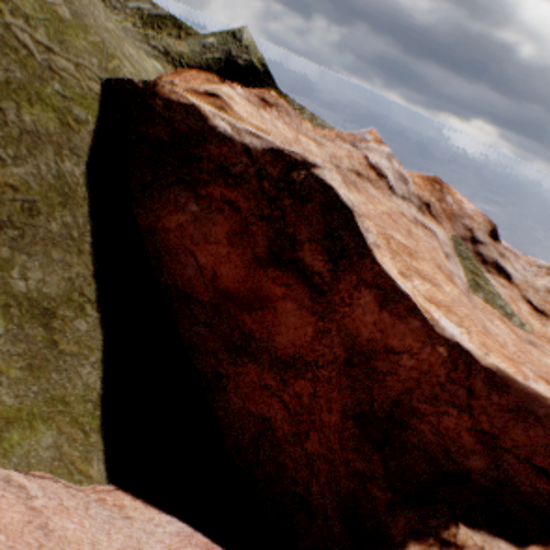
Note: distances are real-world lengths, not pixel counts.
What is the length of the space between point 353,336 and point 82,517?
408 inches

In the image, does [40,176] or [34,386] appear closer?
[34,386]

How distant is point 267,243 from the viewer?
21.8 metres

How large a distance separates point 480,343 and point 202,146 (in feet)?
40.4

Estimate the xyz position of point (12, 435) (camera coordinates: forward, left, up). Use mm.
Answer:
(15606, 7237, -4434)

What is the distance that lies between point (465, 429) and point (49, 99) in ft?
61.6

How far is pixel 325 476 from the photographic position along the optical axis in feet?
62.1

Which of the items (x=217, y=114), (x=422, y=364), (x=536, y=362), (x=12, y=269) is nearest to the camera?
(x=12, y=269)

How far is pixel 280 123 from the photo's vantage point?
2951 cm

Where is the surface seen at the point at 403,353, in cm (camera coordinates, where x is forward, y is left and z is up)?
(1988, -425, -271)

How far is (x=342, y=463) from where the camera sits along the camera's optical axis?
62.1ft

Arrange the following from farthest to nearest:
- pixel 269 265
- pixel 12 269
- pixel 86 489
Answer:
pixel 269 265 → pixel 12 269 → pixel 86 489

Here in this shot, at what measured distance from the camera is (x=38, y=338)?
17811 millimetres

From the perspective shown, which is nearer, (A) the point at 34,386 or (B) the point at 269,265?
(A) the point at 34,386

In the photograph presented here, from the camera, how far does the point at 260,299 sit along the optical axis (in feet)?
70.2

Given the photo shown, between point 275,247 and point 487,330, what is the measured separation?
32.0ft

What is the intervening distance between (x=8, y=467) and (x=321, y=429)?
965 centimetres

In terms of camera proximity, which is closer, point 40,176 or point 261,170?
point 40,176

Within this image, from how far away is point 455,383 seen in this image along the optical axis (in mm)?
20318

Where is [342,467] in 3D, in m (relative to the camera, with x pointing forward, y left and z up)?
(18.92, -2.18, -6.35)

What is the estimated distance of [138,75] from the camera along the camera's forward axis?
2727 centimetres

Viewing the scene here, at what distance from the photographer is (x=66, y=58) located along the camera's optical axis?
23.4 m

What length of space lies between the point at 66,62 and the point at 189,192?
6750 mm
